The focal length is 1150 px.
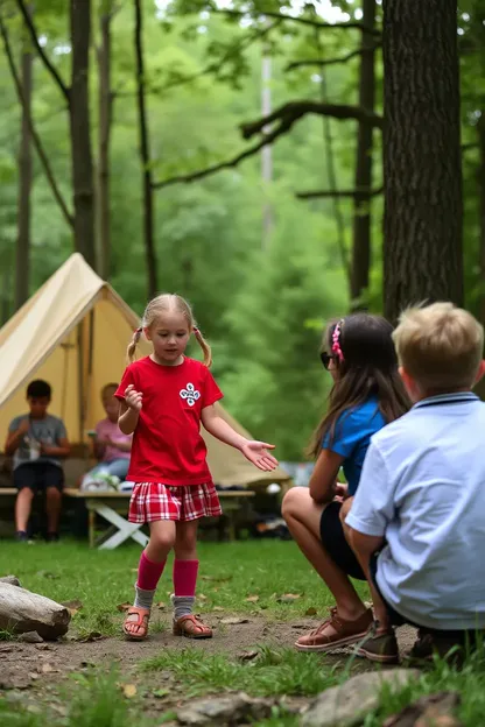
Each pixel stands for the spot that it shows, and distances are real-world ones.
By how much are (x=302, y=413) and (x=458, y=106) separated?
22.6m

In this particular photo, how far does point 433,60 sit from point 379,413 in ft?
12.2

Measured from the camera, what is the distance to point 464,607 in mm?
3666

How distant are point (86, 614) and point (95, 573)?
1.85 meters

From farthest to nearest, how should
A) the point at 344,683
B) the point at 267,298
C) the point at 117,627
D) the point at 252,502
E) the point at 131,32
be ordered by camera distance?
the point at 267,298, the point at 131,32, the point at 252,502, the point at 117,627, the point at 344,683

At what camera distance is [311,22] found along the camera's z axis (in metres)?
10.6

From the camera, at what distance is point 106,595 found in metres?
6.46

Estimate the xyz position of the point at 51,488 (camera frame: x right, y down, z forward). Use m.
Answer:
(-1.72, 1.13, 10.40)

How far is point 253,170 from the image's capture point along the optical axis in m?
35.5

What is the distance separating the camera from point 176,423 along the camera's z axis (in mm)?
5289

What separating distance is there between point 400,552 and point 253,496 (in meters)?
7.61

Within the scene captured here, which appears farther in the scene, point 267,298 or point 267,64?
point 267,64

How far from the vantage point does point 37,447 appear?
414 inches

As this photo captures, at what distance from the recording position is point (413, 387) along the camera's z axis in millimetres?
3893

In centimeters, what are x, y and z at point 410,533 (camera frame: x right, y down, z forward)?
(54, 54, 370)

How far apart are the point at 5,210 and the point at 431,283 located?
2192 centimetres

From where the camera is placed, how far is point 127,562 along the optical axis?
8.48 meters

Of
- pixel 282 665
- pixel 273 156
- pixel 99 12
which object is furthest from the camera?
pixel 273 156

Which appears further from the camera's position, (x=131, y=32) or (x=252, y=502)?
(x=131, y=32)

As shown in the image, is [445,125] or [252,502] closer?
[445,125]

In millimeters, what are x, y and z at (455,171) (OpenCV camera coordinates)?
(1394, -1256, 7547)

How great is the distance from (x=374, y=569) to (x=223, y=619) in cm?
199

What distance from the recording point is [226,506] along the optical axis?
10156 mm
